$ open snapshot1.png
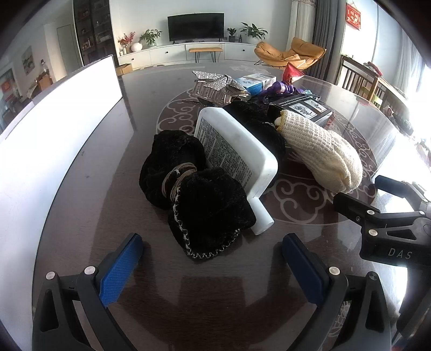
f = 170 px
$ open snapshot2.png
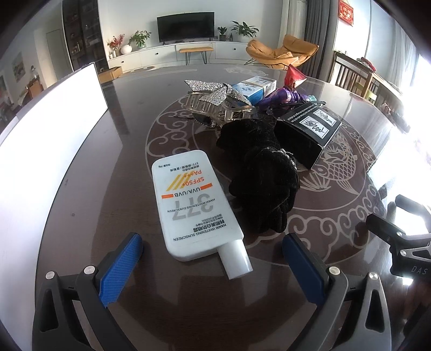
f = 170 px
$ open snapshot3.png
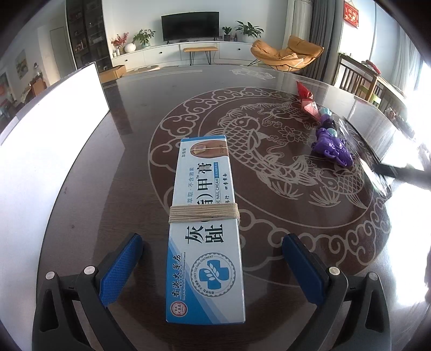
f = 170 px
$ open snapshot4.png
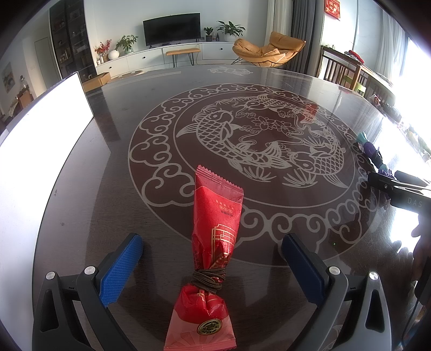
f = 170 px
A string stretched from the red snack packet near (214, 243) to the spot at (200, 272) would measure 1.8 cm.
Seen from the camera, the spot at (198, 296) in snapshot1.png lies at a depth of 10.8 cm.
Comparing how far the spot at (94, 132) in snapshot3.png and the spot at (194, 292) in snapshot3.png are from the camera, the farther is the spot at (94, 132) in snapshot3.png.
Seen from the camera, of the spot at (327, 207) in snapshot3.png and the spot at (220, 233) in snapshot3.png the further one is the spot at (327, 207) in snapshot3.png.
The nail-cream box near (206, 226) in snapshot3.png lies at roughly 9.3 cm from the camera.
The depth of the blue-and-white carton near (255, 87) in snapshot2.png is 21.0 cm.
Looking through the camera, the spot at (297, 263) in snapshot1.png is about 9.0 cm away.
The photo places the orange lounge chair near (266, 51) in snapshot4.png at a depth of 131.5 cm.
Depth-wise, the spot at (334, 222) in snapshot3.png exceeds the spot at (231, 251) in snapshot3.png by 3.5 cm.
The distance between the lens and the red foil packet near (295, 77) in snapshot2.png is 22.2 cm.
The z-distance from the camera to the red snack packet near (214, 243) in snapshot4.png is 8.1 cm.
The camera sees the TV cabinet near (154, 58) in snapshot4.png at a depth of 188.7 cm.
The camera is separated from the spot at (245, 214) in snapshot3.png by 12.8 cm.
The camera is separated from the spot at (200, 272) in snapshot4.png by 7.8 cm.
